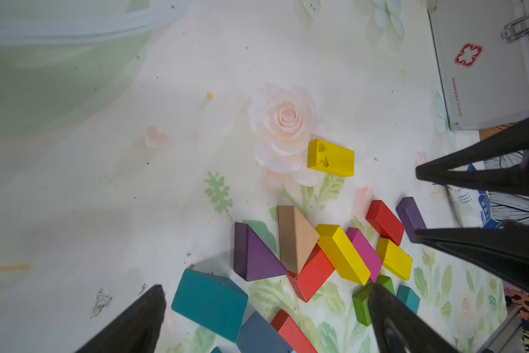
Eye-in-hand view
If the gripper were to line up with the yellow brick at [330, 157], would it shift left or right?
right
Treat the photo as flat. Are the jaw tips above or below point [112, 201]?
Below.
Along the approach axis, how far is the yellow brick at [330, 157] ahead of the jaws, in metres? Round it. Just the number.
0.16
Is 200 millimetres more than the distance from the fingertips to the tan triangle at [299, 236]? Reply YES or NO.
YES.
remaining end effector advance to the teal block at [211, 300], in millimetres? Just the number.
37
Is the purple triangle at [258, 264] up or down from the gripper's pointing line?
down
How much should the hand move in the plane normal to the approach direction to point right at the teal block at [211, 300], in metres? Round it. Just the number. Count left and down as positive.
+0.04, +0.06
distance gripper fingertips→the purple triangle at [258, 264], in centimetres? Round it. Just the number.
7
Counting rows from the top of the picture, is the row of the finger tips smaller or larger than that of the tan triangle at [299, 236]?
Larger.
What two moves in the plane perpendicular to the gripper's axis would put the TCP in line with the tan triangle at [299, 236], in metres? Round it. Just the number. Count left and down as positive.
-0.03, +0.04
